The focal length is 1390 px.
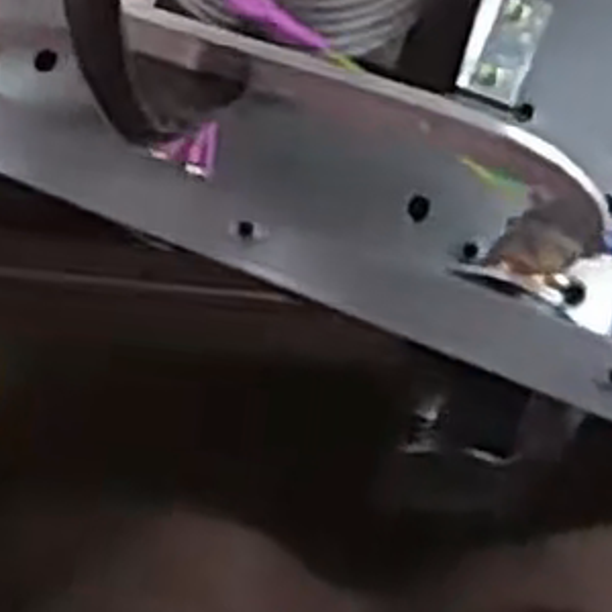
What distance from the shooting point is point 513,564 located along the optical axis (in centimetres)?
55.8

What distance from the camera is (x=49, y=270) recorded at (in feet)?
1.45

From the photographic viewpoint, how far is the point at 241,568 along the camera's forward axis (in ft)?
1.98

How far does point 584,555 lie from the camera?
548mm

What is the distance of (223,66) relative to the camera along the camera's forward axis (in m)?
0.34

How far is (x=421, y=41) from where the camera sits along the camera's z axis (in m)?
0.44

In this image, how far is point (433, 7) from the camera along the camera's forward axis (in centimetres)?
43.6

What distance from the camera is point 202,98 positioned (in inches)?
13.47

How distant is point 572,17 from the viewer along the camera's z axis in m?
0.46
